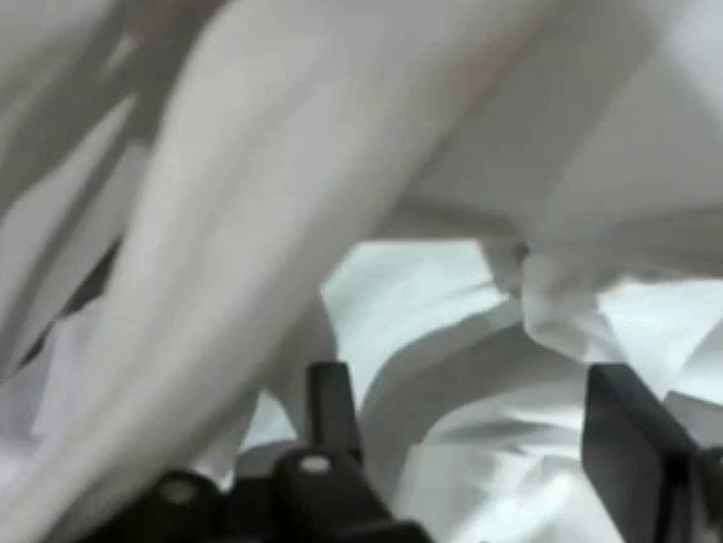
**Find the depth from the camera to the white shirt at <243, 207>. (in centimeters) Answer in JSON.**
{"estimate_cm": 11.9}

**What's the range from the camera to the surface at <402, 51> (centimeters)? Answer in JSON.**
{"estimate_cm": 12.5}

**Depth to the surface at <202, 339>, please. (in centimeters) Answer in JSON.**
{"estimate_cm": 11.4}

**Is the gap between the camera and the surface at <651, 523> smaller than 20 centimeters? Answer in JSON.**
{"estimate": true}

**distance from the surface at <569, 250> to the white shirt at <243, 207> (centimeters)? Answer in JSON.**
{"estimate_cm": 8.7}

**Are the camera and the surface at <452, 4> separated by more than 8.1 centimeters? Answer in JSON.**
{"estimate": true}

